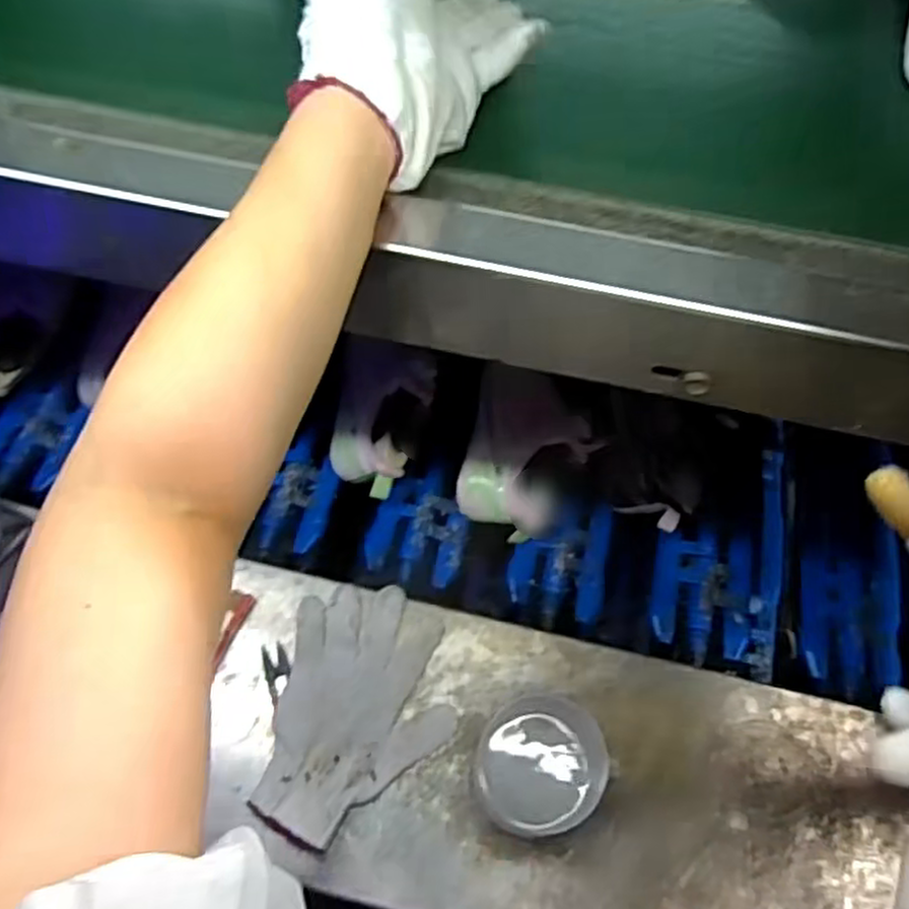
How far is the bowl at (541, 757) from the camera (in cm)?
58.3
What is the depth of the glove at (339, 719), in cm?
62.0
